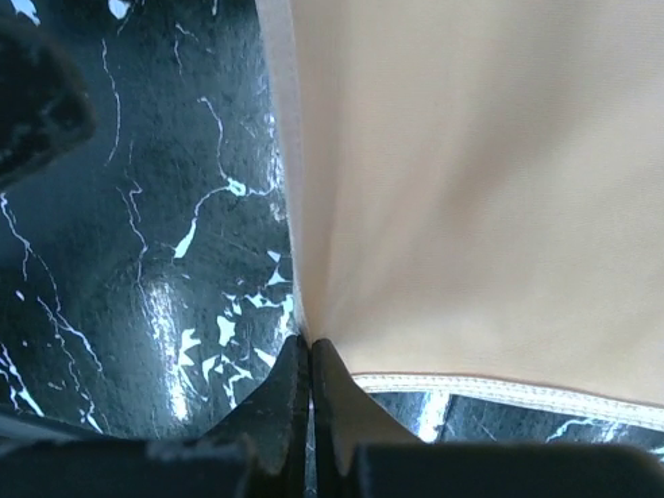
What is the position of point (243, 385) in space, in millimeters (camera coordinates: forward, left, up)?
(211, 36, -55)

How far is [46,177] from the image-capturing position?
0.593ft

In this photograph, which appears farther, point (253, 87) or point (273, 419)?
point (253, 87)

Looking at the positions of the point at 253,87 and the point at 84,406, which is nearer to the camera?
the point at 253,87

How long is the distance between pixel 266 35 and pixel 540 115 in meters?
0.07

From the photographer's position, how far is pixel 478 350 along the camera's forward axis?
16.7cm

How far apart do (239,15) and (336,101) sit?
0.03 m

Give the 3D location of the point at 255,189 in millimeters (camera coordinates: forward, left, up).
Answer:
(163, 23, 18)

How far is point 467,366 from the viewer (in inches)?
6.74

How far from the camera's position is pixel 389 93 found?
136mm

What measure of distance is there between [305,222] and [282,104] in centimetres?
3.5

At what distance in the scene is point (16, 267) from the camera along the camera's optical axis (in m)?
0.21

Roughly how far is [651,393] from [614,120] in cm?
8.8

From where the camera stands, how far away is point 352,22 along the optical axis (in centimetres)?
13.0

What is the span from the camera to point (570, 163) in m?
0.13

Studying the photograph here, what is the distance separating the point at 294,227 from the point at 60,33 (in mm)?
87

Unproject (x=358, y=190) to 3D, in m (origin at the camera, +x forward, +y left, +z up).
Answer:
(0.150, -0.007, 0.016)

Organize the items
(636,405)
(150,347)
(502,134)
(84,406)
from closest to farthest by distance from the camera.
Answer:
(502,134), (636,405), (150,347), (84,406)

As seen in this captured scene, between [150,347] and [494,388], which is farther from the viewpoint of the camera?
[150,347]

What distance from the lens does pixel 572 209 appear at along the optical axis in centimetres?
14.0

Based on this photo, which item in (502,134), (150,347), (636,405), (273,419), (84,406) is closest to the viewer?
(273,419)

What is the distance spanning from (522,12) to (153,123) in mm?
105

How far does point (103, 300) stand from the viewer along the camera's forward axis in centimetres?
20.5
